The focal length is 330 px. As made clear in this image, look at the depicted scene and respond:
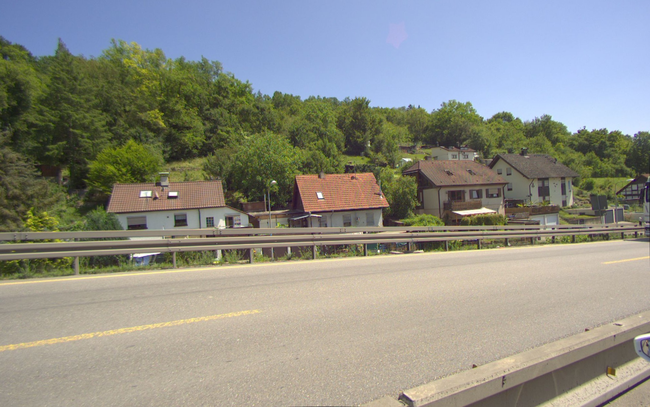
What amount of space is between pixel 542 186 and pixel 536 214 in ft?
50.8

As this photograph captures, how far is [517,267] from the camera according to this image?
858 centimetres

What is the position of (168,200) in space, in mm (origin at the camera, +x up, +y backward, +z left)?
(541, -34727, 16584)

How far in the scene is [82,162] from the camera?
4812cm

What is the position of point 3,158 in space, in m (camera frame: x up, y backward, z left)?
(3.27, -23.98, 23.33)

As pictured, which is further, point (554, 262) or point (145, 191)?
point (145, 191)

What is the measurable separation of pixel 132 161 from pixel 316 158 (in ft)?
79.7

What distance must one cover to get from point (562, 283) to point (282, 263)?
20.3 feet

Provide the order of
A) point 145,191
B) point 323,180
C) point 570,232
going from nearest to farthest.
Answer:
1. point 570,232
2. point 145,191
3. point 323,180

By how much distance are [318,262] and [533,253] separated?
7613 millimetres

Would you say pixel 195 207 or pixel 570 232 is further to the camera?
pixel 195 207

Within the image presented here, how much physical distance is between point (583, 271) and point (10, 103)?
75.0 meters

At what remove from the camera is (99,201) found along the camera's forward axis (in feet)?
141

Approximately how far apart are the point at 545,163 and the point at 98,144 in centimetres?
7507

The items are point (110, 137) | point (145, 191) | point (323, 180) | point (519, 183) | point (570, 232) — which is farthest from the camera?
point (519, 183)

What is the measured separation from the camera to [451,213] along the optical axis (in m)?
44.4

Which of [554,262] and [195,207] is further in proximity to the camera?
[195,207]

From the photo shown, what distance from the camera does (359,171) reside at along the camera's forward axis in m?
44.8

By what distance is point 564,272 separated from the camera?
7.94 m

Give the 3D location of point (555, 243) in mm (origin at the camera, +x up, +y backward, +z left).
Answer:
(-1625, -14972, -10258)

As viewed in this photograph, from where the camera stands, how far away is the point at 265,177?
47.2 meters

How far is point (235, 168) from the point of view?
49.1 m

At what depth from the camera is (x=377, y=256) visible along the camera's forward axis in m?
9.83
